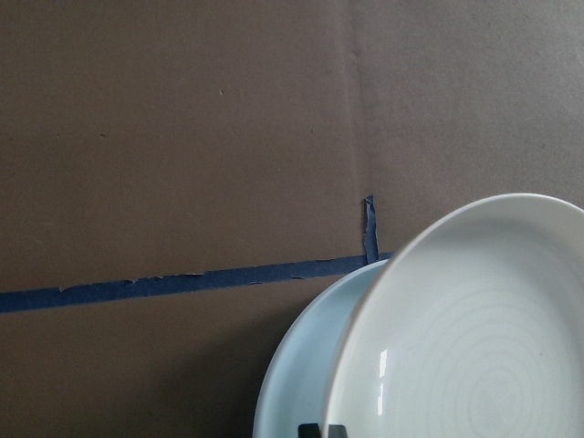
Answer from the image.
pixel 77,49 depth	22.6 centimetres.
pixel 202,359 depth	22.4 centimetres.
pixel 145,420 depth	21.4 centimetres.
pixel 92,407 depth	20.9 centimetres.
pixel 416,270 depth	17.3 centimetres.
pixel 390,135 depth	26.4 centimetres.
